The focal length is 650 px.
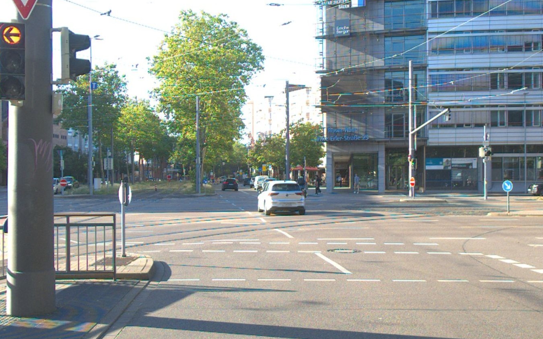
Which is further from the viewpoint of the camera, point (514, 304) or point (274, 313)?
point (514, 304)

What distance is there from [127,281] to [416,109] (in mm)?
57251

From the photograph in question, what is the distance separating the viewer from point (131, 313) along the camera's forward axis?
755cm

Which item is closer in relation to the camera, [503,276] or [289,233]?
[503,276]

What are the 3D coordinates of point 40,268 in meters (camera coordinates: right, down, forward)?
(-2.60, 1.06, 7.29)

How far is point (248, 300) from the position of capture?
823cm

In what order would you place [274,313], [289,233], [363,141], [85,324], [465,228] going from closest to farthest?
[85,324] → [274,313] → [289,233] → [465,228] → [363,141]

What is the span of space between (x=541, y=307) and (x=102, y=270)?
6294mm

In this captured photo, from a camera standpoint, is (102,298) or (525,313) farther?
(102,298)

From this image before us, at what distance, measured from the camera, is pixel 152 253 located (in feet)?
44.5

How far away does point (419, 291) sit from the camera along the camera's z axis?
9.11 metres

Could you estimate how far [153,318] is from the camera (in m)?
7.28

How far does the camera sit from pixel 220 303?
8.10 m

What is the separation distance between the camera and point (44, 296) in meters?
7.29

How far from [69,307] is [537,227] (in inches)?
645

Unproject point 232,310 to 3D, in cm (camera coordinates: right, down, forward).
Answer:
(-46, 159, 773)

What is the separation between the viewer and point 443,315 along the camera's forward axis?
24.7 ft

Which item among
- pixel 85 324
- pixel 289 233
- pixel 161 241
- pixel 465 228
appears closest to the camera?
pixel 85 324

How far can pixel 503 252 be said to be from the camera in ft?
46.3

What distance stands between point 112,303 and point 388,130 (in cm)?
5260

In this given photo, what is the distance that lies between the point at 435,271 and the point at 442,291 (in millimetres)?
2152

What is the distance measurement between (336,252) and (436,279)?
374cm

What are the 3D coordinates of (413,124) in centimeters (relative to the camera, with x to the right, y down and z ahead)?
(1325, -401, 6099)
